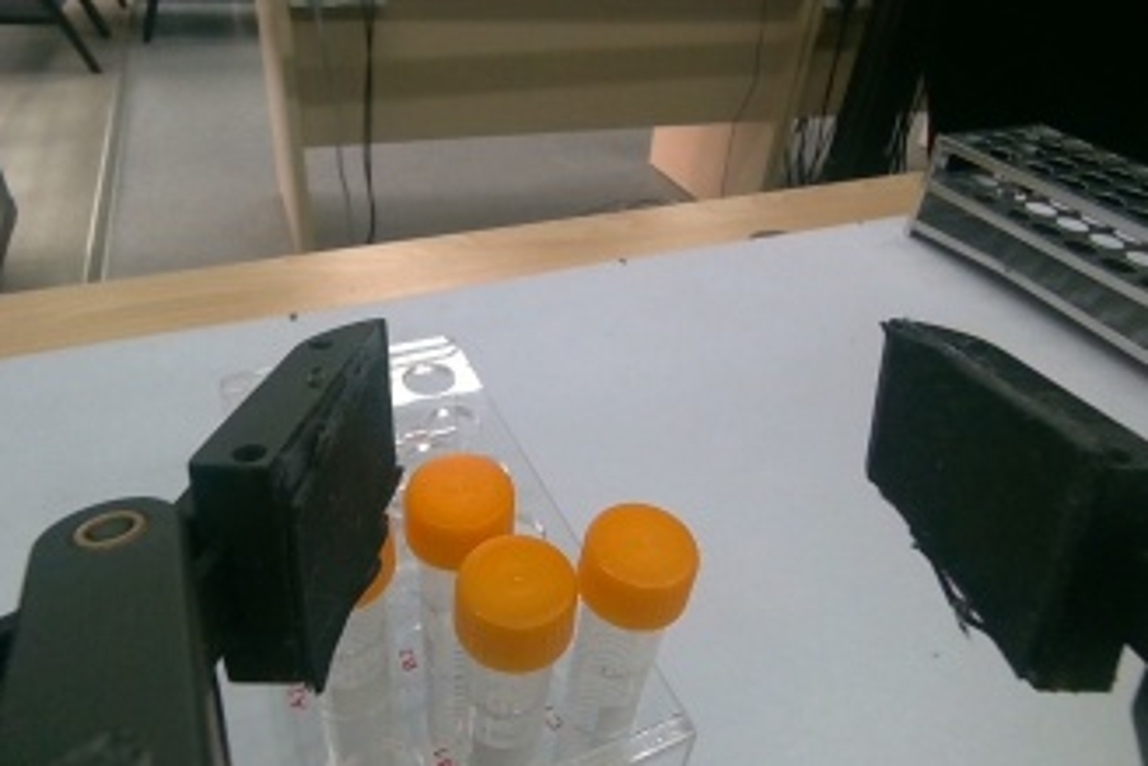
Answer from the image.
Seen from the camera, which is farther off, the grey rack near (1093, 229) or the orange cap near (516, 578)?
Probably the grey rack.
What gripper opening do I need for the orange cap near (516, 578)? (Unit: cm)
Just about 2.0cm.
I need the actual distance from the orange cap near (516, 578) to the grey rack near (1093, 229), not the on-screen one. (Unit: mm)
I'd say 461mm.
